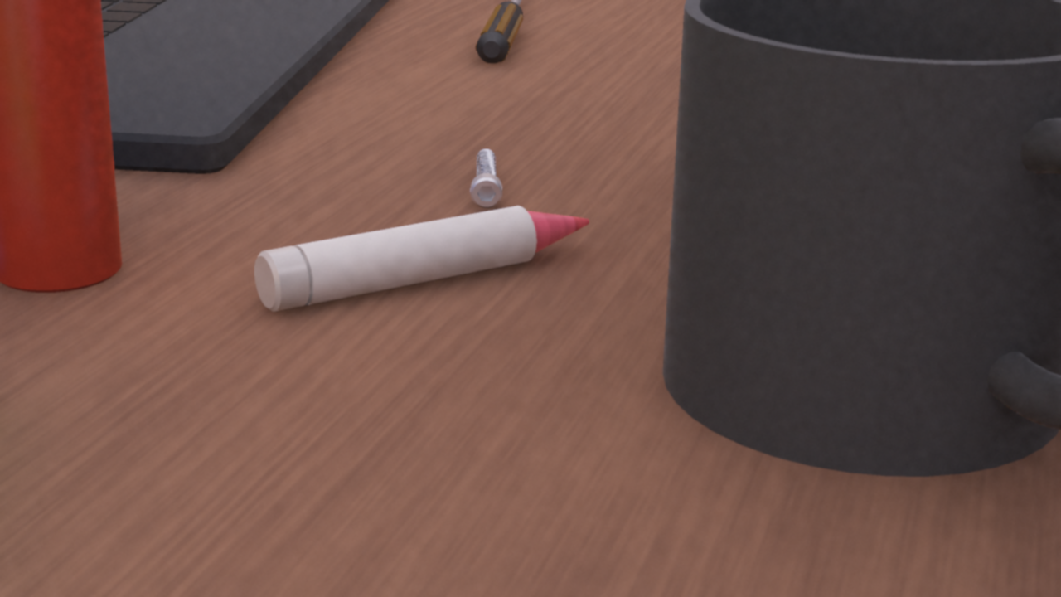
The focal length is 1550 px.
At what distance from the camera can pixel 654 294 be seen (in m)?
0.393

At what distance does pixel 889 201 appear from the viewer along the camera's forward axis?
286mm

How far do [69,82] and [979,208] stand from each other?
0.212 metres

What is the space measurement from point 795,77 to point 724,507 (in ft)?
0.267

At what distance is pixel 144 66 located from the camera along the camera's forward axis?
555 millimetres

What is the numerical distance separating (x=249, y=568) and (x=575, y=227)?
0.173m

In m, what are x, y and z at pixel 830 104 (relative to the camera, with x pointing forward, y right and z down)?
(0.283, 0.055, -0.035)

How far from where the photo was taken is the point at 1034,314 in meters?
0.300

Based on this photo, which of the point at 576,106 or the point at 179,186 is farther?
the point at 576,106

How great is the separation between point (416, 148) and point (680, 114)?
200mm

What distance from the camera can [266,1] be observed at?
2.192ft

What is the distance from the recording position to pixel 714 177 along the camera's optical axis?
1.006 feet

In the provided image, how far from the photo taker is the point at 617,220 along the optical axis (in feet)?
1.463

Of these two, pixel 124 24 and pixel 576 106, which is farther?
pixel 124 24

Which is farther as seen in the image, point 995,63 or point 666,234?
point 666,234

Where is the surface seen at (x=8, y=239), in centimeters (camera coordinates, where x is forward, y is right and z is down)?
(38.1, -12.8, -1.5)

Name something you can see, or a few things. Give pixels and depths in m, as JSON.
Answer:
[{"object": "marker", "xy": [404, 255], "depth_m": 0.386}]

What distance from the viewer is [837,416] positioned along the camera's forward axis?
304 millimetres
